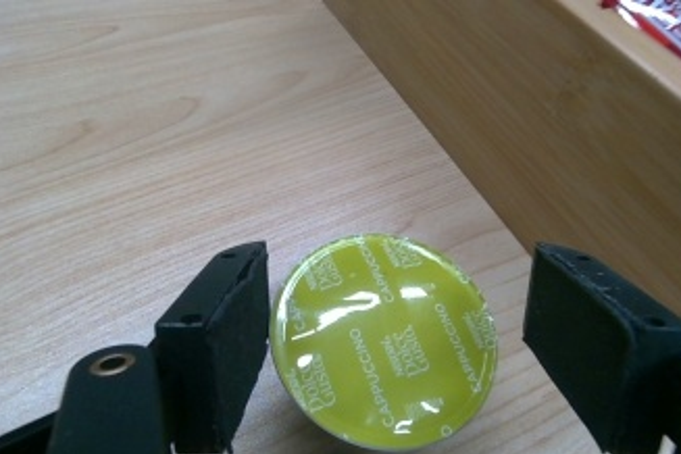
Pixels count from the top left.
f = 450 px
How wide do my fingers need to spread to hold the yellow-green cappuccino capsule? Roughly is fine. Answer in a sentence.
=> The physical width of the yellow-green cappuccino capsule comes out to 4cm.
How far from the camera would you say the yellow-green cappuccino capsule is? Roughly is fine. Answer in a sentence.
=> The range from the camera to the yellow-green cappuccino capsule is 9cm.
